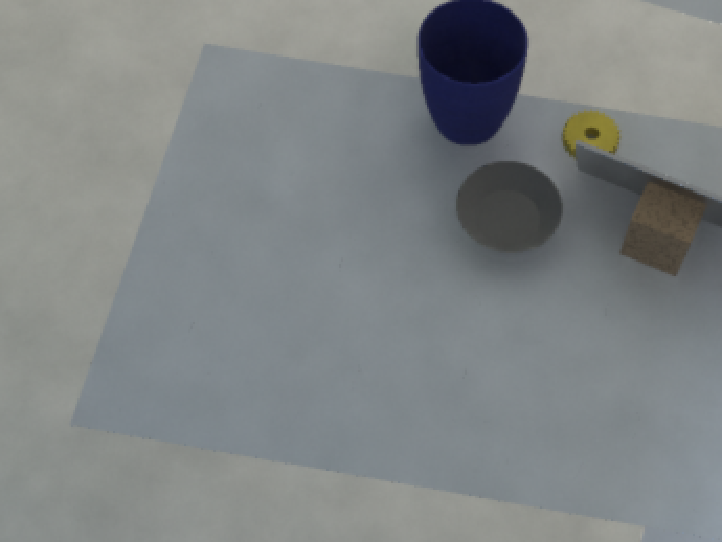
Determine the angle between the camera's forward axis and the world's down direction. 28°.
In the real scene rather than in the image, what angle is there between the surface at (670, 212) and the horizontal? 0°.
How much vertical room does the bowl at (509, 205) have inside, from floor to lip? 19 millimetres.
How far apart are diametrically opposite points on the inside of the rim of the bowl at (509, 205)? 82 millimetres.
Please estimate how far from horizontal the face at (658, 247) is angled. 90°.
